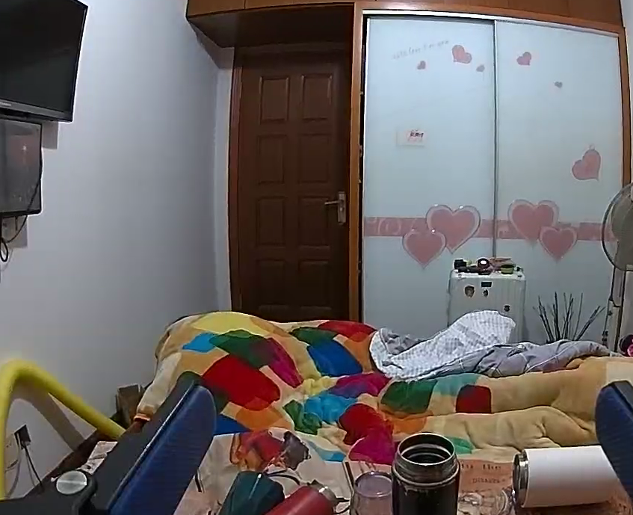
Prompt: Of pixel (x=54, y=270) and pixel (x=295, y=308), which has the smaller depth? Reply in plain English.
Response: Pixel (x=54, y=270) sits closer.

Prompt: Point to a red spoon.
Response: I can't spot any red spoon.

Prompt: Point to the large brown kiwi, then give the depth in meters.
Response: I can't find the large brown kiwi in this picture.

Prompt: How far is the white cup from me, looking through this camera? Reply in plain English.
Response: 0.5 metres from the camera.

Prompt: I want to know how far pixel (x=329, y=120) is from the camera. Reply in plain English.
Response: About 3.0 metres.

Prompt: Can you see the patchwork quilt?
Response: yes

